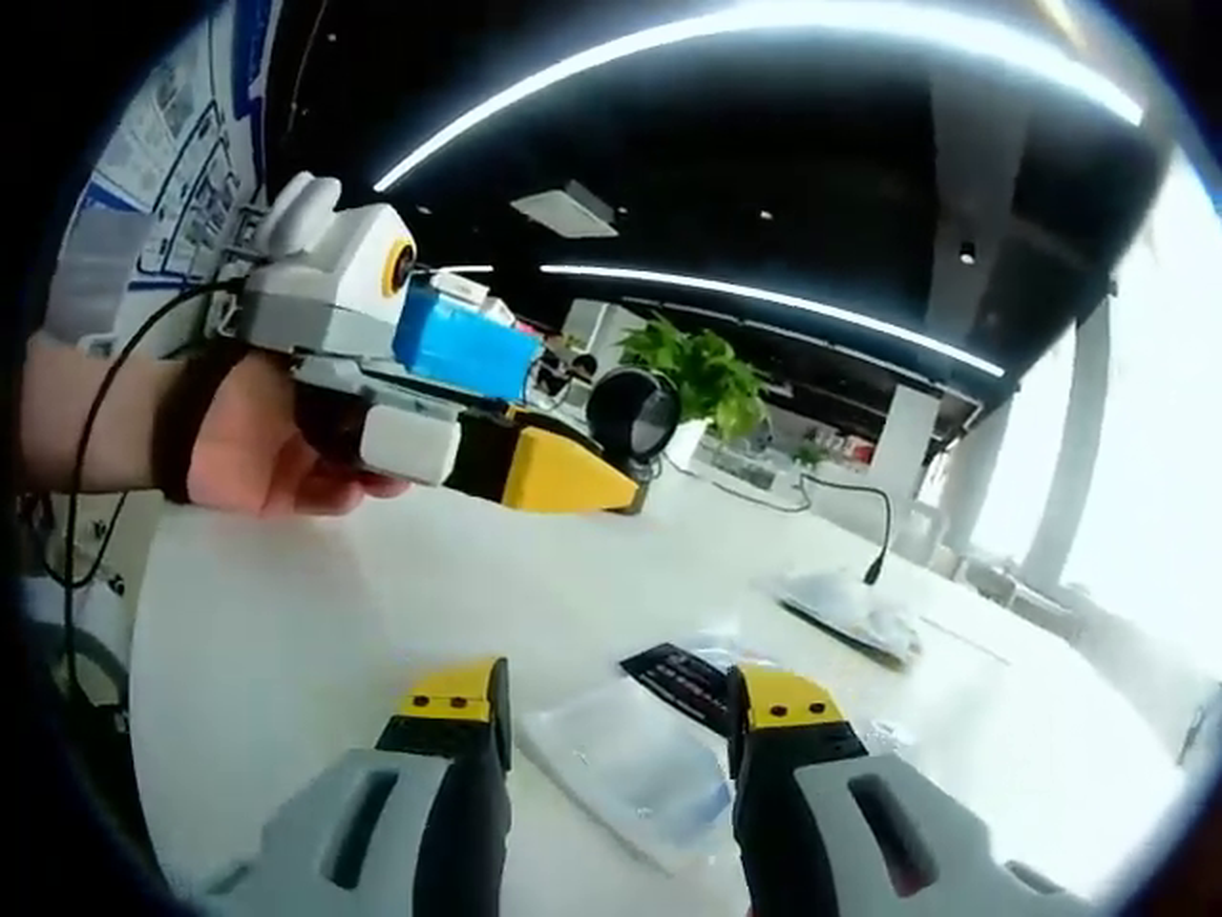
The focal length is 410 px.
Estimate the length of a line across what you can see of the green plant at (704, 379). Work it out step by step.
Real span ≈ 33.5 cm
Opposite edges: (646, 323), (753, 427)
Apparent span = √((753 - 646)² + (427 - 323)²) = 149 px
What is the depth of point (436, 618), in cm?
14.2
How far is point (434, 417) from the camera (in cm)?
11.9
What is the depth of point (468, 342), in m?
0.555
